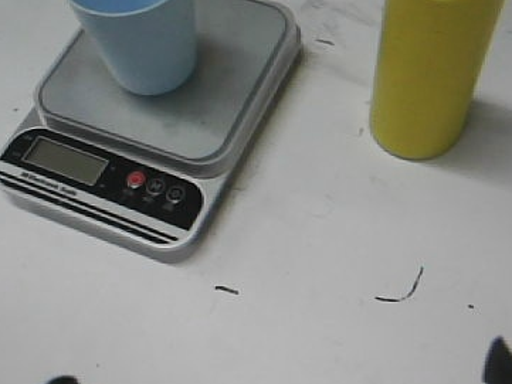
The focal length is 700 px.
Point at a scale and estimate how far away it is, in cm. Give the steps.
Pixel: (131, 169)
Edges: (60, 57), (243, 156)
Size in the image = sqrt((243 - 60)^2 + (156 - 57)^2) = 208 px
Physical size ≈ 14.6 cm
Distance = focal length * physical size / size in the image = 700 * 14.6 / 208 = 49.1 cm
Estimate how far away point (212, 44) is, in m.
0.479
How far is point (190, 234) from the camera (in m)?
0.429
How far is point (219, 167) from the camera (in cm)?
44.2
